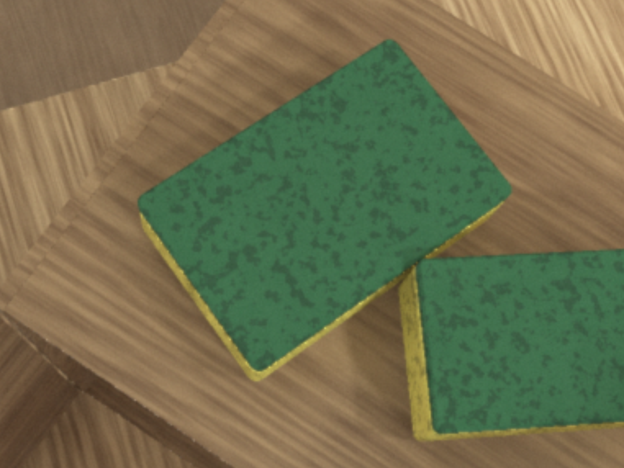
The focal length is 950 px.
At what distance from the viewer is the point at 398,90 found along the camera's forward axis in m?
0.347

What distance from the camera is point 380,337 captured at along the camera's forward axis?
0.350 metres

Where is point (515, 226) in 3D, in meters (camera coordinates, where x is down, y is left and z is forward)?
(-0.003, -0.078, 0.368)

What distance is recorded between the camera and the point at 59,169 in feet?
1.978

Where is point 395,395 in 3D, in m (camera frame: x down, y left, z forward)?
(0.059, -0.030, 0.345)

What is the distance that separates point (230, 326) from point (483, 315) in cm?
8.5

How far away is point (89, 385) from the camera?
55.8 centimetres

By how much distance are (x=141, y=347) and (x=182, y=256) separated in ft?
0.140

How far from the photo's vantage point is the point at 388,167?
338 mm

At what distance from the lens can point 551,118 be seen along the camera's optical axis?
0.383m

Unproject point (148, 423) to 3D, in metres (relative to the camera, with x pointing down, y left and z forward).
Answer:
(0.112, 0.097, 0.557)

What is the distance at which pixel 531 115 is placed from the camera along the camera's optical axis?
15.07 inches

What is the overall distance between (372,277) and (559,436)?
93 millimetres

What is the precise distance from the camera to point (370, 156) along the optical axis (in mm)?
338

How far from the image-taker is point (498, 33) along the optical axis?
26.10 inches
